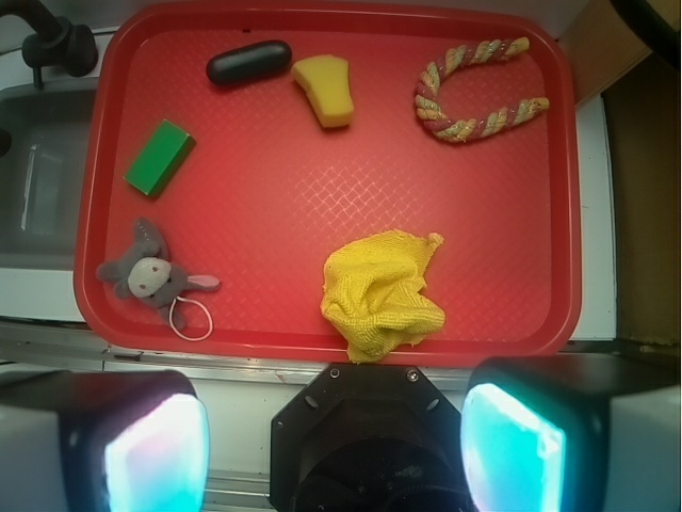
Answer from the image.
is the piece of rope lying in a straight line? no, it's bent into a u shape.
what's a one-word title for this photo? assortment
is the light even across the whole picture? no, there are very bright bluish glowing spots near the bottom on both sides.
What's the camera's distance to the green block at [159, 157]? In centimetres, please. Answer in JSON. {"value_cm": 28.9}
